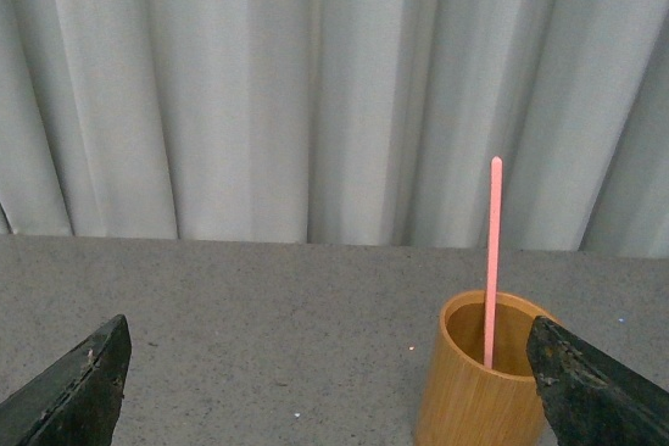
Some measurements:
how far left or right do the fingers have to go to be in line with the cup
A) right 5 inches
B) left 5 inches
A
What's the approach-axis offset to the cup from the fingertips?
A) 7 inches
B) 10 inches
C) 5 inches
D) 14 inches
C
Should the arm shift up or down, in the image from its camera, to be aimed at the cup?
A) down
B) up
A
